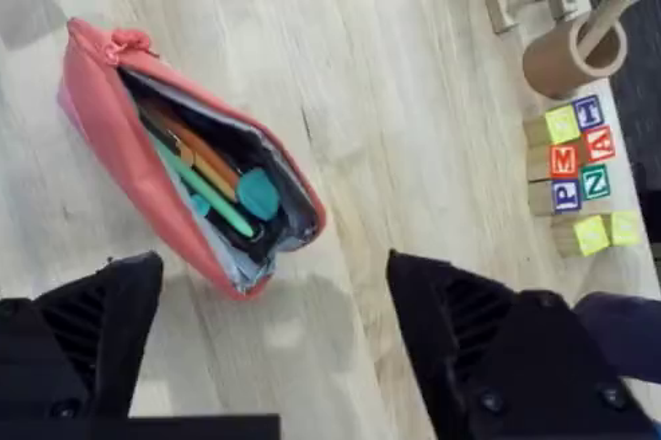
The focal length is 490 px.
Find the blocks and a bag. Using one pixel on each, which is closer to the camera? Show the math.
Blocks: at (582, 175), depth: about 44.4 cm
Bag: at (106, 134), depth: about 33.0 cm
Compare the depths: 33.0 < 44.4
Closer: bag
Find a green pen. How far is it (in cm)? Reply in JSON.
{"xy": [217, 199], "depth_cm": 37.3}
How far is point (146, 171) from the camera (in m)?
0.33
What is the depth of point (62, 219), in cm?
38.7
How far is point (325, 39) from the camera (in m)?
0.43
